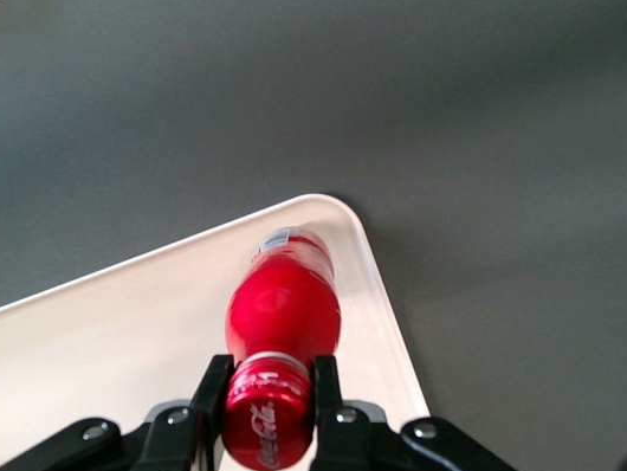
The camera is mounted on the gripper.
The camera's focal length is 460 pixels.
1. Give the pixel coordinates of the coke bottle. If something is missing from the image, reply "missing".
(283, 317)
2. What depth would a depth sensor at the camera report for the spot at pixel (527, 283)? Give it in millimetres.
314
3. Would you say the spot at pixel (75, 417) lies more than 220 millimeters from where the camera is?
Yes
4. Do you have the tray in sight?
Yes
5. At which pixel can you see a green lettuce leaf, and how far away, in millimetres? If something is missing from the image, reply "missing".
missing
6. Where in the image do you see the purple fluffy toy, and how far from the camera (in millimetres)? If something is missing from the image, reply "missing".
missing
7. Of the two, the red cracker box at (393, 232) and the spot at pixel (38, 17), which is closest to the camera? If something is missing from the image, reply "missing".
missing
